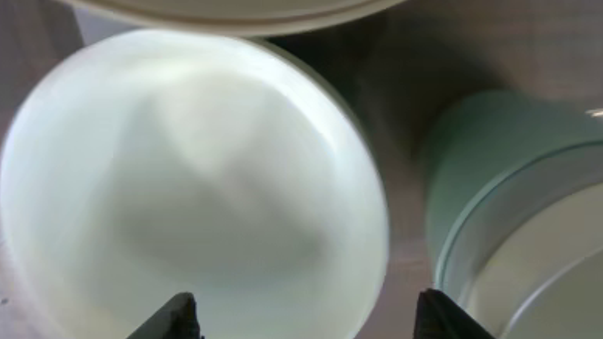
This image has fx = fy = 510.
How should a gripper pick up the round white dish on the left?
Gently pinch its rim.
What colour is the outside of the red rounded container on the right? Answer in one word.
Green
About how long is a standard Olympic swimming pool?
50 metres
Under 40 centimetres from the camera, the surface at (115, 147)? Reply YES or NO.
YES
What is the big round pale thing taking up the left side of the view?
It looks like a smooth white bowl.
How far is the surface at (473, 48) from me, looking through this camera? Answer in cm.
19.7
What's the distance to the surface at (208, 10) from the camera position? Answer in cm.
12.0
